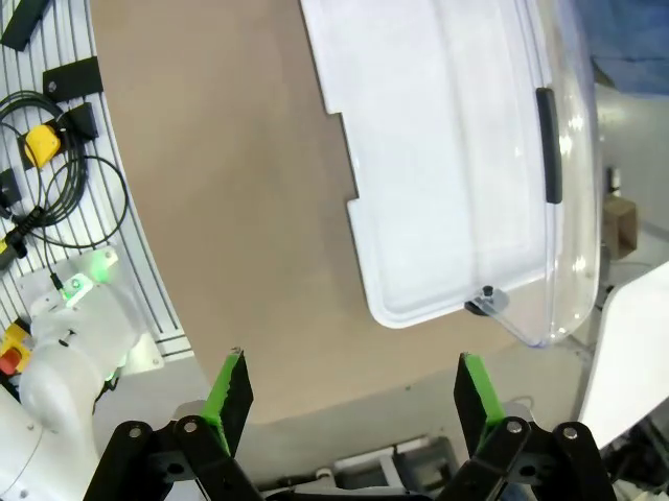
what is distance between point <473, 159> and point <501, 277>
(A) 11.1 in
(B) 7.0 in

B

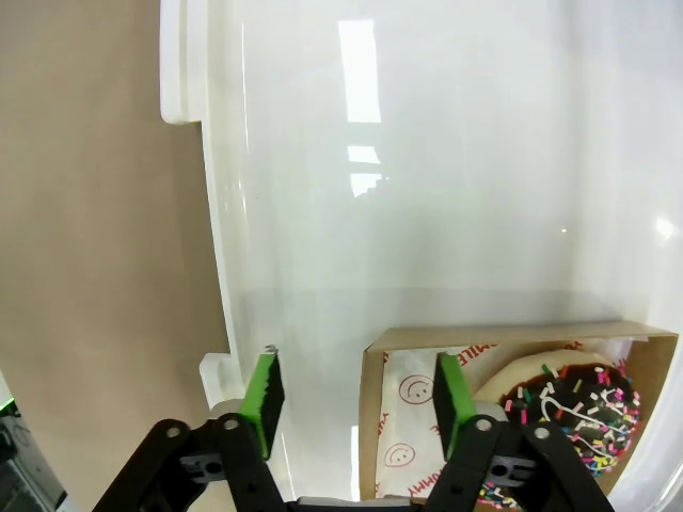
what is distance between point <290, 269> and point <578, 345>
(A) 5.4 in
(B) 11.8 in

A

